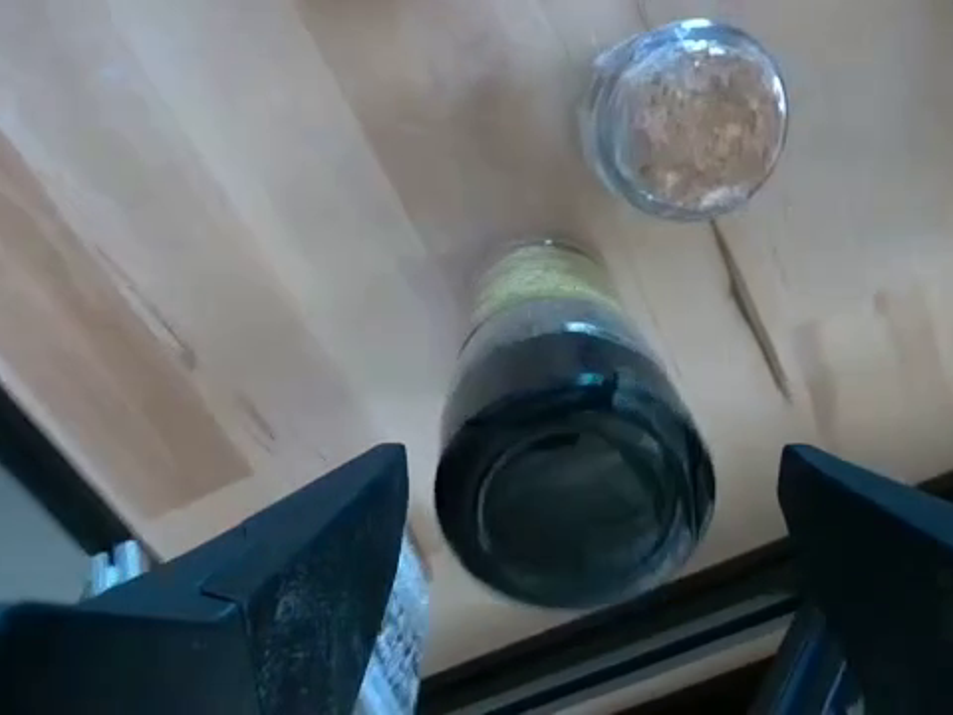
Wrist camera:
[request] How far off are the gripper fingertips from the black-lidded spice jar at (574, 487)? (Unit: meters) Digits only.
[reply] 0.012
